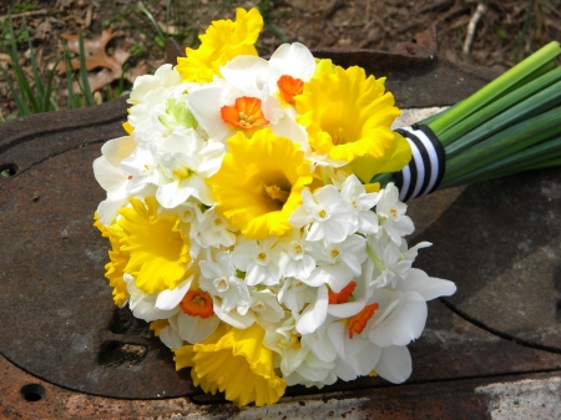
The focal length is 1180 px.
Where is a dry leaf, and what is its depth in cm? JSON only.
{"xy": [100, 60], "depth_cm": 101.2}
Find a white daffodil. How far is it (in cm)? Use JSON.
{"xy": [256, 95], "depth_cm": 62.0}
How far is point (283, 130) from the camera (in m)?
0.612
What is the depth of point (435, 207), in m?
0.755
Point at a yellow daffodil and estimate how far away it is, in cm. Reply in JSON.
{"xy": [352, 120], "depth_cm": 62.1}
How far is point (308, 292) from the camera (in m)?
0.602
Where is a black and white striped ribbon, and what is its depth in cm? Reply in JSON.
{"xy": [420, 163], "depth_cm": 70.2}
